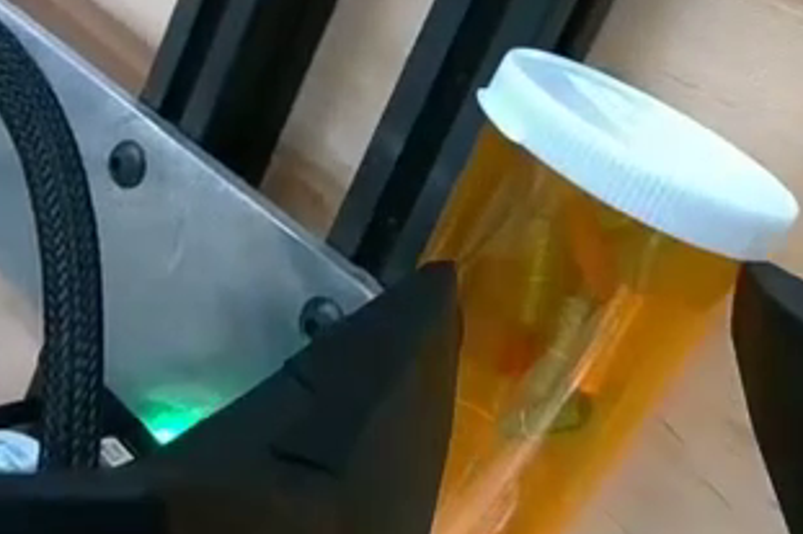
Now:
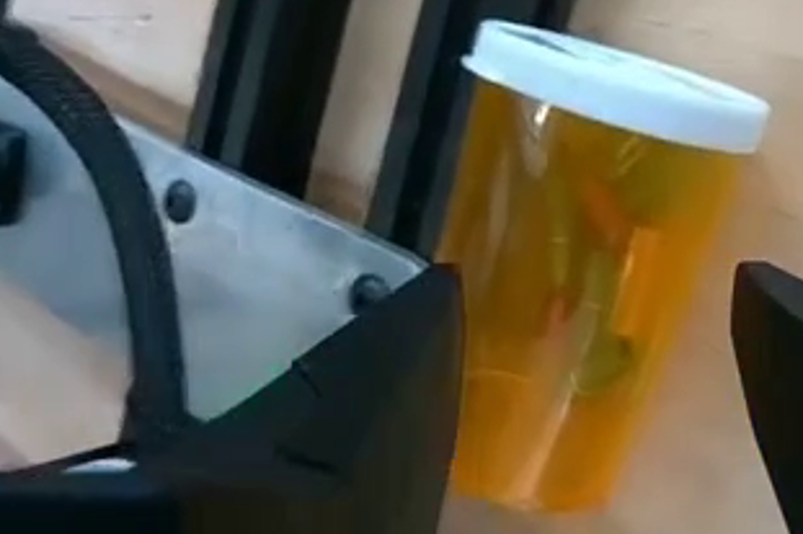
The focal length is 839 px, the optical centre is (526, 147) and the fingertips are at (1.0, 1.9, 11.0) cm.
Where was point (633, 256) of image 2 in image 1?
[613, 314]
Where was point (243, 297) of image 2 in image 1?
[182, 282]
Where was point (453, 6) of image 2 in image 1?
[469, 20]
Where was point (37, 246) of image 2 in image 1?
out of view
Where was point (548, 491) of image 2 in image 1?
out of view
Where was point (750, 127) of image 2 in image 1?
[767, 236]
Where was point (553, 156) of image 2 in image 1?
[550, 207]
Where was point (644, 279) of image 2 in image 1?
[618, 340]
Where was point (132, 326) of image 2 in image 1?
[46, 291]
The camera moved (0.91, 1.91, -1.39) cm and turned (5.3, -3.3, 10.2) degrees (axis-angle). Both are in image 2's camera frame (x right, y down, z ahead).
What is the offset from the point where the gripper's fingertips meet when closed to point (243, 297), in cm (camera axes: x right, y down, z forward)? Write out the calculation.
Match in image 1: (182, 282)
Lens distortion: small
Without the rotation = (182, 282) rotated by (-5.3, 3.3, -10.2) degrees = (266, 414)
Parallax in y = 414 - 297 = 117 px
Pixels from centre = 414 - 147 = 267 px
Depth = (focal length * move down - pixels from centre * move ahead) / parallax = (839 * 1.91 - 267 * (-1.39)) / 117 = (1602.49 - (-371.13)) / 117 = 1973.62 / 117 = 16.9 cm
Right of the camera = (x - centre x) * depth / focal length = (243 - 526) * 16.9 / 839 = -5.7 cm
Down from the camera = (y - centre y) * depth / focal length = (297 - 147) * 16.9 / 839 = 3.0 cm
From the fingertips = (right, down, depth) - fingertips = (-5.7, 3.0, 16.9) - (1.0, 1.9, 11.0) = (-6.7, 1.1, 5.9) cm
If I closed now, would that point be between the fingertips? no
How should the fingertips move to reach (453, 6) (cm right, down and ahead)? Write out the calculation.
Match in image 1: (469, 20)
Lens distortion: small
Without the rotation = (469, 20) rotated by (-5.3, 3.3, -10.2) degrees = (503, 106)
Parallax in y = 106 - 6 = 100 px
Pixels from centre = 106 - 147 = -41 px
Depth = (focal length * move down - pixels from centre * move ahead) / parallax = (839 * 1.91 - (-41) * (-1.39)) / 100 = (1602.49 - 56.99) / 100 = 1545.5 / 100 = 15.5 cm
Right of the camera = (x - centre x) * depth / focal length = (453 - 526) * 15.5 / 839 = -1.3 cm
Down from the camera = (y - centre y) * depth / focal length = (6 - 147) * 15.5 / 839 = -2.6 cm
From the fingertips = (right, down, depth) - fingertips = (-1.3, -2.6, 15.5) - (1.0, 1.9, 11.0) = (-2.3, -4.5, 4.5) cm
If I closed now, would that point be between the fingertips? no
